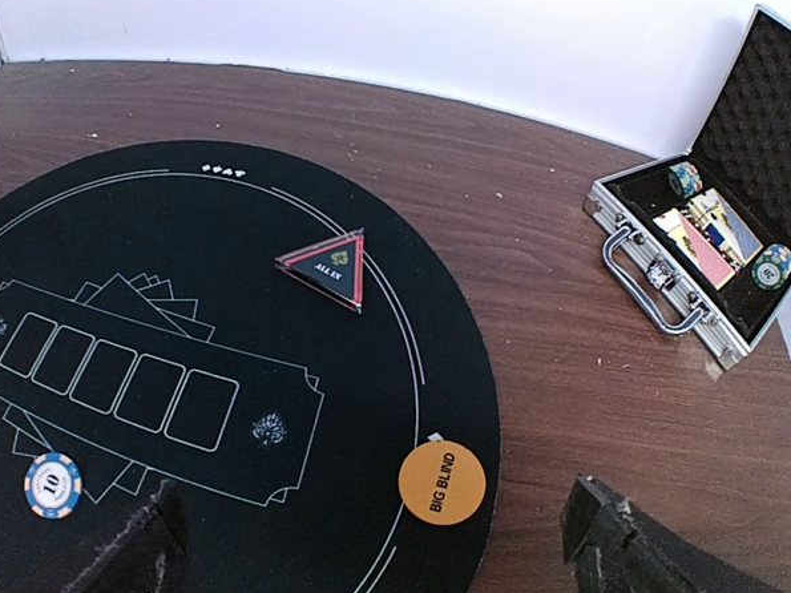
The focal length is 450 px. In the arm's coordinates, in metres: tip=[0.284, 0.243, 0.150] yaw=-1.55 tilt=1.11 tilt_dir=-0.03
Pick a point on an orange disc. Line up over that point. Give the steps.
Orange disc: pixel (440, 477)
Going straight down, the gripper lands at: (357, 557)
Offset right in the image ≈ 0.045 m
Offset up in the image ≈ 0.042 m
Image right, in the arm's axes = (cos(yaw), sin(yaw)) = (cos(-1.55), sin(-1.55)) = (0.021, -1.000)
Image up, in the arm's axes = (-sin(yaw), cos(yaw)) = (1.000, 0.021)
Move = offset right × image right + offset up × image up = 0.045 × (0.021, -1.000) + 0.042 × (1.000, 0.021) = (0.043, -0.044) m
Goal = tip + move = (0.284, 0.243) + (0.043, -0.044) = (0.327, 0.199) m
Length of the move = √(0.043² + (-0.044)²) = 0.062 m
Lined up already (within 0.02 m)? 0.062 ≥ 0.02, so no
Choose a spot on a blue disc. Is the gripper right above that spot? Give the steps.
Blue disc: pixel (53, 480)
Going straight down, the gripper lands at: (357, 557)
Offset right in the image ≈ -0.176 m
Offset up in the image ≈ 0.020 m
Image right, in the arm's axes = (cos(yaw), sin(yaw)) = (cos(-1.55), sin(-1.55)) = (0.021, -1.000)
Image up, in the arm's axes = (-sin(yaw), cos(yaw)) = (1.000, 0.021)
Move = offset right × image right + offset up × image up = -0.176 × (0.021, -1.000) + 0.020 × (1.000, 0.021) = (0.016, 0.176) m
Goal = tip + move = (0.284, 0.243) + (0.016, 0.176) = (0.300, 0.419) m
Length of the move = √(0.016² + 0.176²) = 0.177 m
Lined up (within 0.02 m)? 0.177 ≥ 0.02, so no
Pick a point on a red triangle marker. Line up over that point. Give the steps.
Red triangle marker: pixel (329, 265)
Going straight down, the gripper lands at: (357, 557)
Offset right in the image ≈ -0.020 m
Offset up in the image ≈ 0.185 m
Image right, in the arm's axes = (cos(yaw), sin(yaw)) = (cos(-1.55), sin(-1.55)) = (0.021, -1.000)
Image up, in the arm's axes = (-sin(yaw), cos(yaw)) = (1.000, 0.021)
Move = offset right × image right + offset up × image up = -0.020 × (0.021, -1.000) + 0.185 × (1.000, 0.021) = (0.185, 0.024) m
Goal = tip + move = (0.284, 0.243) + (0.185, 0.024) = (0.469, 0.267) m
Length of the move = √(0.185² + 0.024²) = 0.187 m
Lined up already (within 0.02 m)? 0.187 ≥ 0.02, so no
